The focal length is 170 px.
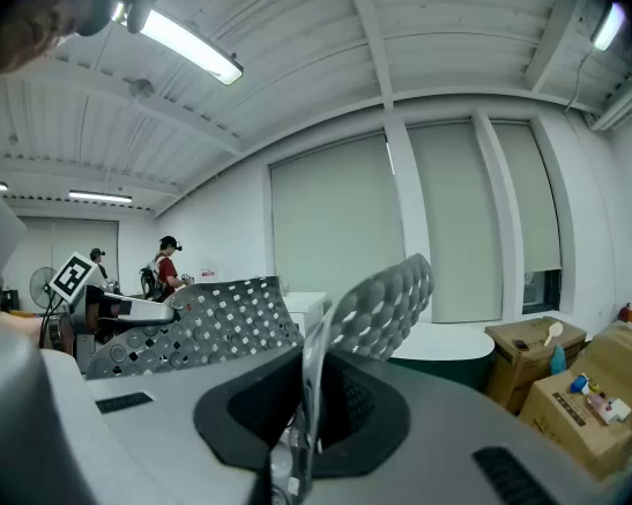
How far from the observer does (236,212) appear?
237.9 cm

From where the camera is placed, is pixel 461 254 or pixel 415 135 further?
pixel 415 135

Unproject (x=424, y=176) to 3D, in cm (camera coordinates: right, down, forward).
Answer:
(111.2, -79.1, 156.5)

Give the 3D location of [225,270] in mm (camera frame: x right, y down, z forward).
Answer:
(-1365, 271, 2445)

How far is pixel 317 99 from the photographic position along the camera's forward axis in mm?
1587

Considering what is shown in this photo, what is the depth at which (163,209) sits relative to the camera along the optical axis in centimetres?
342.2

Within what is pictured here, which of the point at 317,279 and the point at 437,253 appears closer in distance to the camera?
the point at 437,253

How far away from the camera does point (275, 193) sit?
2289 millimetres

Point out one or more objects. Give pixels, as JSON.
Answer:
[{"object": "mat", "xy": [386, 298]}]

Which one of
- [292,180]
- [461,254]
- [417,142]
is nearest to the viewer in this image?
[461,254]

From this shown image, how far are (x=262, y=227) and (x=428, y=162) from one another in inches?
80.13

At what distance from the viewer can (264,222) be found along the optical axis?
7.114ft

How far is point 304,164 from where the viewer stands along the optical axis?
211.7cm

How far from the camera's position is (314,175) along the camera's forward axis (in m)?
2.054

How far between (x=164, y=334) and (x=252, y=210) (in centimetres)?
226.4

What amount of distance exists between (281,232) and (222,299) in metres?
2.021

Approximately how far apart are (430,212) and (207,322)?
192.2cm

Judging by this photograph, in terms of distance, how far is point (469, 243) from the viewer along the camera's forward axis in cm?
137.9
